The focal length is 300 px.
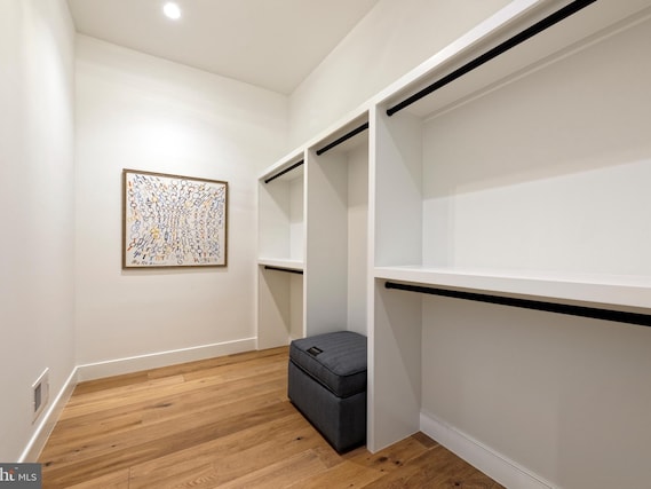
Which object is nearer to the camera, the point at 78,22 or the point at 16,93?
the point at 16,93

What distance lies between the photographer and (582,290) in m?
0.79

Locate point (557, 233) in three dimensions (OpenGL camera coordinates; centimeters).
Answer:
(91, 4, -115)

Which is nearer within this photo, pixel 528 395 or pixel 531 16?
pixel 531 16

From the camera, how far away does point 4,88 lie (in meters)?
1.22

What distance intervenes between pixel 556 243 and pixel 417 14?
1571 millimetres

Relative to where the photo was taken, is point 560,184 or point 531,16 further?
point 560,184

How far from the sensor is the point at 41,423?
1.58m

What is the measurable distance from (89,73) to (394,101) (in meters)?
2.59

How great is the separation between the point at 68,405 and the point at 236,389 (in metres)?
1.10

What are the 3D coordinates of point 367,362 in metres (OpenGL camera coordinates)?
(0.23, -0.64, -1.60)

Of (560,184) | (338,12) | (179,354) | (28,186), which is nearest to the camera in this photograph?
(560,184)

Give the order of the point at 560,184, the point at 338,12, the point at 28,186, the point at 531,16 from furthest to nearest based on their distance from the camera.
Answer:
the point at 338,12
the point at 28,186
the point at 560,184
the point at 531,16

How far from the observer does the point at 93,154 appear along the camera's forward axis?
248 centimetres

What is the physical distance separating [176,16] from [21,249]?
6.53 ft

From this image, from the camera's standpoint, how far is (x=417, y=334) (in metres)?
1.69

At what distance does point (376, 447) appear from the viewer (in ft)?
5.05

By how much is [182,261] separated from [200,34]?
1.94 m

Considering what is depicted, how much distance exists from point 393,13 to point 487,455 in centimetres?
261

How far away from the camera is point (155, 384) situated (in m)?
2.38

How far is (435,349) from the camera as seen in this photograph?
1.64 meters

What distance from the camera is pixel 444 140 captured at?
62.7 inches

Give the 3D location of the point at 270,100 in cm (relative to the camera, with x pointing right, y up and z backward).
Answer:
(-61, 159, -328)
